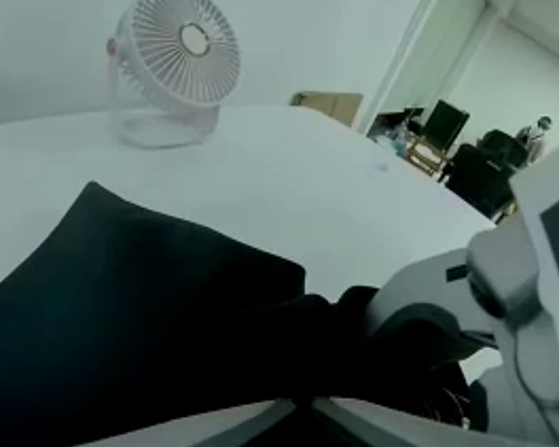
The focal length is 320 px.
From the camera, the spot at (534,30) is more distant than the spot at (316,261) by 309.0 cm.
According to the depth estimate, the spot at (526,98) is 356.0 cm from the camera.
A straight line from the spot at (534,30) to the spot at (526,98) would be 106.4 cm long.
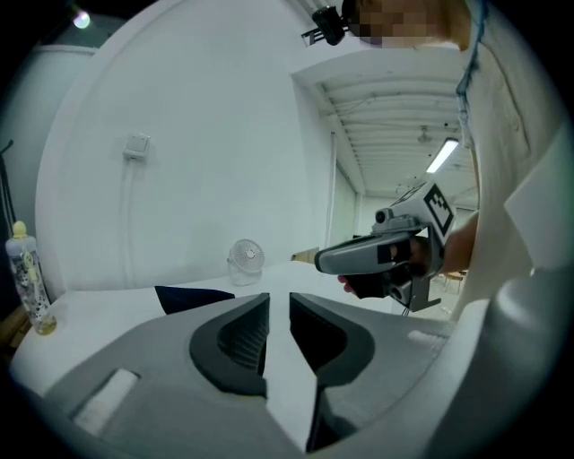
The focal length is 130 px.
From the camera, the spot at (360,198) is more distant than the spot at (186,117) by 415.9 cm.
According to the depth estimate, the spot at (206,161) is 54.2 cm from the camera.
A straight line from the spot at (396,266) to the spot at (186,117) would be 81.7 cm long.
